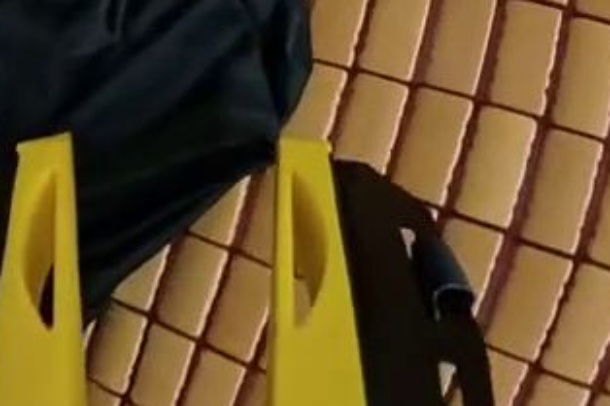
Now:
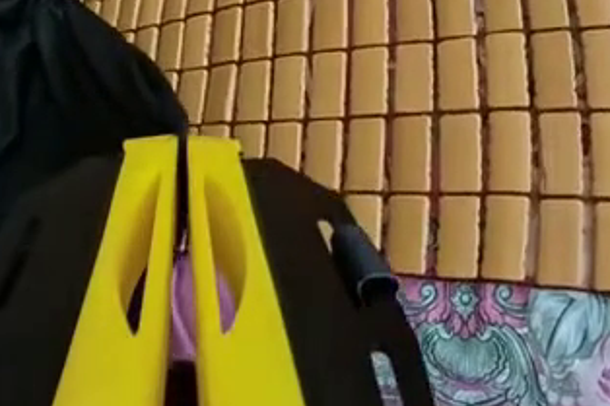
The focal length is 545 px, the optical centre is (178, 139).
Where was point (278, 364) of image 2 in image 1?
moved
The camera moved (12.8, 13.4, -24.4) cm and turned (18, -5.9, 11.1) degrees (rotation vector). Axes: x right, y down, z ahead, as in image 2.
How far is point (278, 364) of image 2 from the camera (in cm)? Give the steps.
Match in image 1: it moved, so can't triangulate
Depth ≈ 7.0 cm
